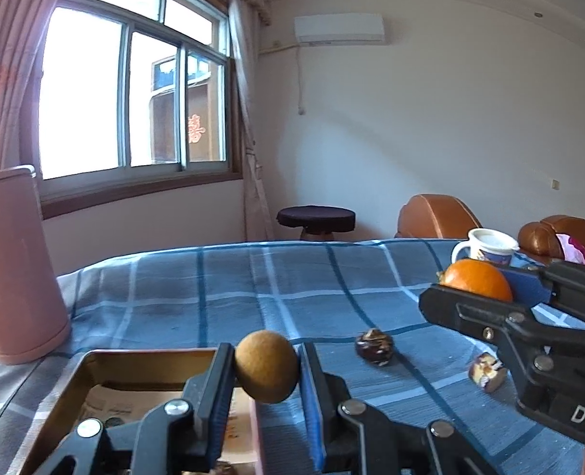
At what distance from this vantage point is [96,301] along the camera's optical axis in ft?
1.147

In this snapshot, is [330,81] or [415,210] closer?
[415,210]

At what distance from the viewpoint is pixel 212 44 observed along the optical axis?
6.803 feet

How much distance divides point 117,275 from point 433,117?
258.9 centimetres

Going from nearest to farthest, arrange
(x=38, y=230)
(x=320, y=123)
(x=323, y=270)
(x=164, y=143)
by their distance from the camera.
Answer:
(x=38, y=230), (x=323, y=270), (x=164, y=143), (x=320, y=123)

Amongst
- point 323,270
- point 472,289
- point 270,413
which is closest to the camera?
point 472,289

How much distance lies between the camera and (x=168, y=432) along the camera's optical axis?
0.058 m

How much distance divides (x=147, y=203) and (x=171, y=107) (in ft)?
2.378

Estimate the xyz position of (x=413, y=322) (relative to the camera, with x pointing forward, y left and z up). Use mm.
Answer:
(354, -161, -107)

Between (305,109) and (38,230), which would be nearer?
(38,230)

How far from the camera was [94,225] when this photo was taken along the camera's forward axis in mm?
1062

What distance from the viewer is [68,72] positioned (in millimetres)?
874

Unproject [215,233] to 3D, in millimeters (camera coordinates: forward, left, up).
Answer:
(2086, 555, 37)

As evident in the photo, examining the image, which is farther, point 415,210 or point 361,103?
point 361,103

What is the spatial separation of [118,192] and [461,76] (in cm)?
274.9

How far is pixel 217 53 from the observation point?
195.3cm

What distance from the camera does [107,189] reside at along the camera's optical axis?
112.5 centimetres

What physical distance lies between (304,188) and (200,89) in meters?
1.249

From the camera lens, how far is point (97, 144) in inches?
45.07

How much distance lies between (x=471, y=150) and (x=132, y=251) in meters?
2.647

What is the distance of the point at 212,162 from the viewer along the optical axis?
213.1 centimetres

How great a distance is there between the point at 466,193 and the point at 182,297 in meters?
2.575

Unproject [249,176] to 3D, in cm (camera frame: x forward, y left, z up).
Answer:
(245.0, 35.9, 52.0)
